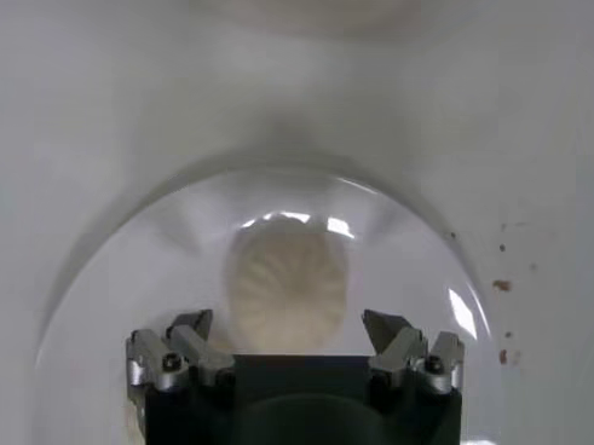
I want to know how far the surface at (x=448, y=113) is from the camera.
The surface at (x=448, y=113) sits about 0.313 m away.
I want to know how far the surface at (x=465, y=55) is from the camera.
The surface at (x=465, y=55) sits about 0.316 m away.
I want to know how far the pleated bun at (x=286, y=287) is from the camera.
The pleated bun at (x=286, y=287) sits about 0.278 m away.
I want to know how far the surface at (x=280, y=70) is from the camera.
The surface at (x=280, y=70) sits about 0.286 m away.
I want to know how far the surface at (x=577, y=198) is from the camera.
The surface at (x=577, y=198) sits about 0.335 m away.
